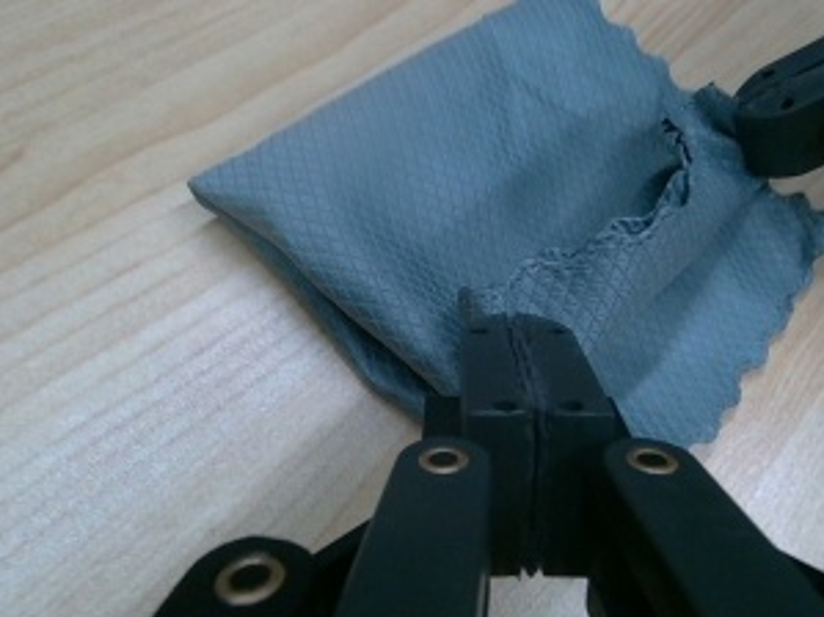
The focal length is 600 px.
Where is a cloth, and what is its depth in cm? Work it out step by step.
Pixel: (519, 180)
Endpoints: (388, 69), (718, 421)
Size in pixels = √((718 − 388)² + (421 − 69)²) = 482 px
Physical size ≈ 11.0 cm
Depth = focal length × physical size / size in pixels = 600 × 11.0 / 482 = 13.7 cm
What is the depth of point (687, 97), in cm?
16.4
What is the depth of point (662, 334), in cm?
13.4
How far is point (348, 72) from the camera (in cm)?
16.9
